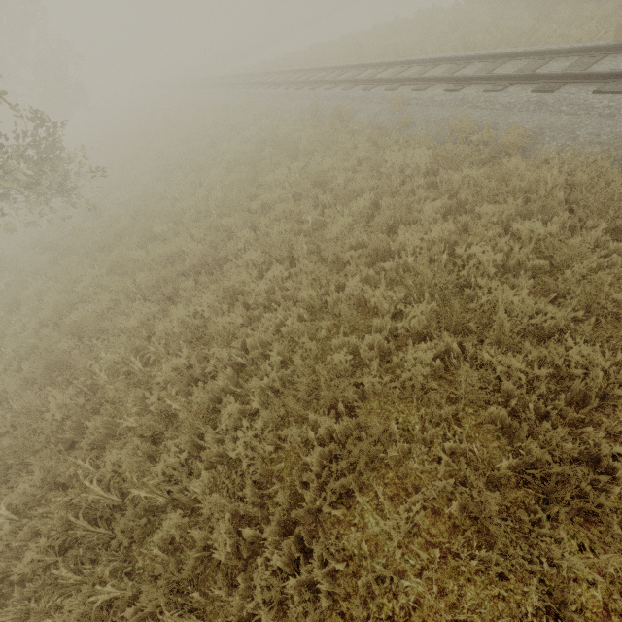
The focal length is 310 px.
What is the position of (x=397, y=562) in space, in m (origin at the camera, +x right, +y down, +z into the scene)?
(0.83, 2.39, 2.95)

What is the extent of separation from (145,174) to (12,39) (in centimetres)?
2394

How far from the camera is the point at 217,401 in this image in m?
4.83

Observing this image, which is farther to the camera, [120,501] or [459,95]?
[459,95]

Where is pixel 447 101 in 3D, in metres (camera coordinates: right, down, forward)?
(3.71, -5.69, 8.45)

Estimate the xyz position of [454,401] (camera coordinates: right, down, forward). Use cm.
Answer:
(174, 110, 378)

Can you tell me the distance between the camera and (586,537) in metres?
2.69

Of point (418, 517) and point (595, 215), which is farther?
point (595, 215)

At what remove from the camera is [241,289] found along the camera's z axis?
5.98 metres

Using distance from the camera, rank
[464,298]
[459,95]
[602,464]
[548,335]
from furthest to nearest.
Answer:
[459,95] > [464,298] > [548,335] > [602,464]

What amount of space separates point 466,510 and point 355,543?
1148 millimetres

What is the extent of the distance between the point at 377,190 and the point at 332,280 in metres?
2.88

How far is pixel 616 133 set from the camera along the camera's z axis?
5453mm

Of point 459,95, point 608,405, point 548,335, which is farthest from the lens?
point 459,95

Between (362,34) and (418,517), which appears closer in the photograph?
(418,517)

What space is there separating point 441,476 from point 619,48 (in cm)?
1017

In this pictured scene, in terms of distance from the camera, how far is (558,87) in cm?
680

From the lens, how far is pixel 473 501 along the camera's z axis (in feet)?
9.11

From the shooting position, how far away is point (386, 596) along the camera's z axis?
282 cm

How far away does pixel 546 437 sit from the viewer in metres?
2.88

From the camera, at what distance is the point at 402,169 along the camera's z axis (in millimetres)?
7566

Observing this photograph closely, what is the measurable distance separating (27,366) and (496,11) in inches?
837

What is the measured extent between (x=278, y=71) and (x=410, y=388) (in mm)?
21382
